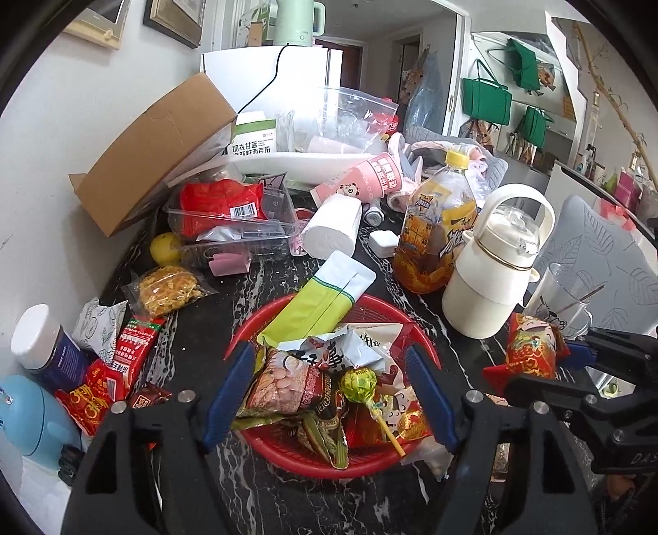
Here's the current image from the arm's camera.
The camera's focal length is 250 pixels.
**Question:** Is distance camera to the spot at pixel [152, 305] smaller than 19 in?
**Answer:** yes

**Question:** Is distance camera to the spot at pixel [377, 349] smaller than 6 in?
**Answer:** no

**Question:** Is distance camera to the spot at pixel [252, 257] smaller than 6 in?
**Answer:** no

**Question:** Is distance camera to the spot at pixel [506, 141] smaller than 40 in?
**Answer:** no

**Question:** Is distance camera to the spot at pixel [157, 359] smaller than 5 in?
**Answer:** no

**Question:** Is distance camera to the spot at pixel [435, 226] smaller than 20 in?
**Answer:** yes

